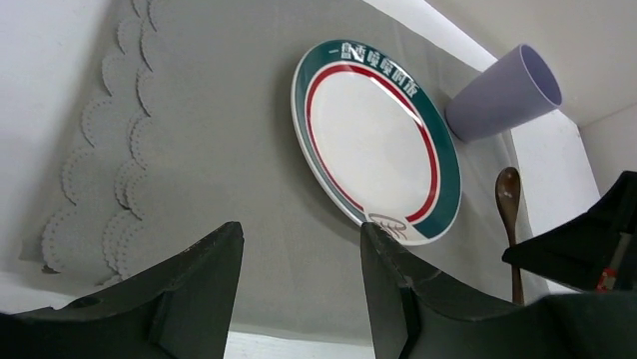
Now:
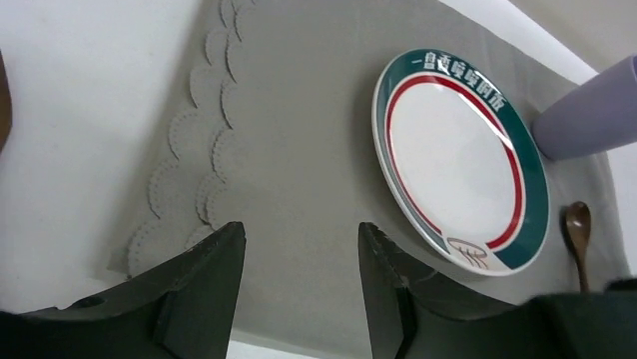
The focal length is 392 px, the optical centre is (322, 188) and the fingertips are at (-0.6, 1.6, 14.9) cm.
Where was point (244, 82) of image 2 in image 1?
[160, 71]
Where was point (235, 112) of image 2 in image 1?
[152, 100]
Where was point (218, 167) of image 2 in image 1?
[137, 154]
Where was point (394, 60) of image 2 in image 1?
[312, 50]
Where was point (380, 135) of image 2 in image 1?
[301, 121]
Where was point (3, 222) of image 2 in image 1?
out of view
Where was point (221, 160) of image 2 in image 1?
[140, 147]
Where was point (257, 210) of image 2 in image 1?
[180, 195]
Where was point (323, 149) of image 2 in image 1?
[246, 136]
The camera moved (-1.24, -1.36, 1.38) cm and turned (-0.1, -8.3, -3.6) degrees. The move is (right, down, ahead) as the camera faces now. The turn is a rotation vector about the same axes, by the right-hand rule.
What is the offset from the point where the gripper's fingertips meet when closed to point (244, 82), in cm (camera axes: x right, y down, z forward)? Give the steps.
Same point in image 1: (160, 71)
Lens distortion: small
Corrected for the turn = (160, 71) rotated by (0.1, 8.3, 3.6) degrees = (230, 68)
Parallax in x = 230 - 244 = -14 px
Pixels from centre = 230 - 322 = -92 px
Depth = (focal length * move right - pixels from centre * move ahead) / parallax = (392 * (-1.24) - (-92) * 1.38) / (-14) = (-486.08 - (-126.96)) / (-14) = -359.12 / (-14) = 25.7 cm
Right of the camera = (x - centre x) * depth / focal length = (244 - 322) * 25.7 / 392 = -5.1 cm
Down from the camera = (y - centre y) * depth / focal length = (82 - 188) * 25.7 / 392 = -6.9 cm
From the fingertips = (right, down, depth) - fingertips = (-5.1, -6.9, 25.7) - (-0.6, 1.6, 14.9) = (-4.5, -8.5, 10.8) cm
Between the fingers? no
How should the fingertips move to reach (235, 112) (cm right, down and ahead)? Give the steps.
Same point in image 1: (152, 100)
Lens distortion: small
Corrected for the turn = (152, 100) rotated by (0.1, 8.3, 3.6) degrees = (221, 95)
Parallax in y = 95 - 112 = -17 px
Pixels from centre = 95 - 188 = -93 px
Depth = (focal length * move down - pixels from centre * move ahead) / parallax = (392 * (-1.36) - (-93) * 1.38) / (-17) = (-533.12 - (-128.34)) / (-17) = -404.78 / (-17) = 23.8 cm
Right of the camera = (x - centre x) * depth / focal length = (235 - 322) * 23.8 / 392 = -5.3 cm
Down from the camera = (y - centre y) * depth / focal length = (112 - 188) * 23.8 / 392 = -4.6 cm
From the fingertips = (right, down, depth) - fingertips = (-5.3, -4.6, 23.8) - (-0.6, 1.6, 14.9) = (-4.7, -6.2, 8.9) cm
Between the fingers? no
